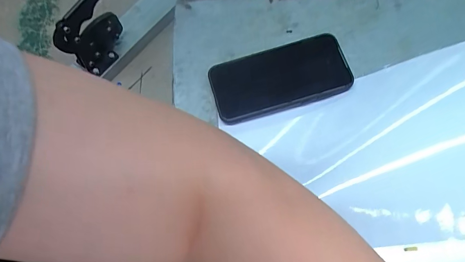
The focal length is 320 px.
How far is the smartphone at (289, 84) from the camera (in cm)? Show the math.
Edges: (213, 97), (345, 59)
Physical size parallel to the image plane ≈ 16.5 cm
Apparent size = √((345 - 213)² + (97 - 59)²) = 137 px
Depth = focal length × physical size / apparent size = 320 × 16.5 / 137 = 38.5 cm
